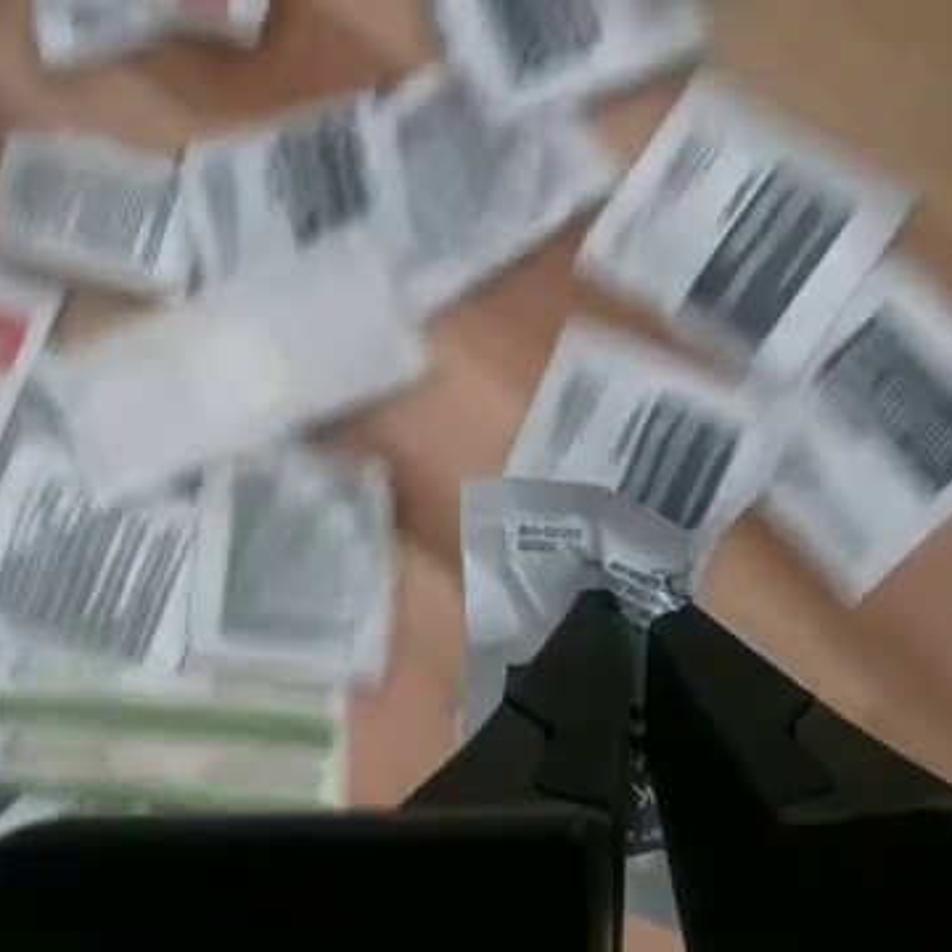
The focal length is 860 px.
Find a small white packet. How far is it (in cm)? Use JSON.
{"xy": [88, 226], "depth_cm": 21.3}
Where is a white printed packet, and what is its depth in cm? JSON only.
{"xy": [747, 226], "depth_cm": 19.0}
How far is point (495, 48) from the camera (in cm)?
19.8
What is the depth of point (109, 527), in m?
0.21
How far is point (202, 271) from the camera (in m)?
0.21
